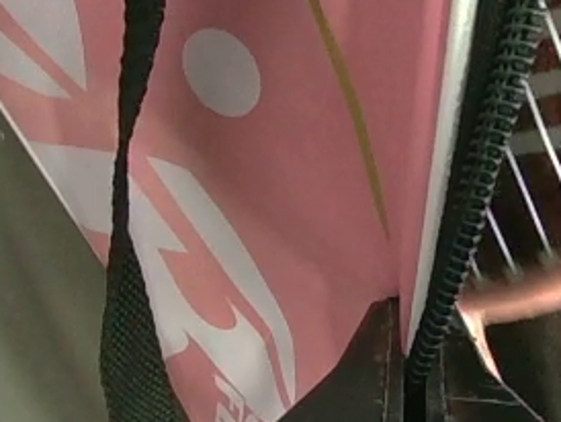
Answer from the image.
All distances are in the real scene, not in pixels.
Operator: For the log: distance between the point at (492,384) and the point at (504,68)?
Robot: roughly 41 millimetres
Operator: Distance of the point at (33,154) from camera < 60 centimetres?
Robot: Yes.
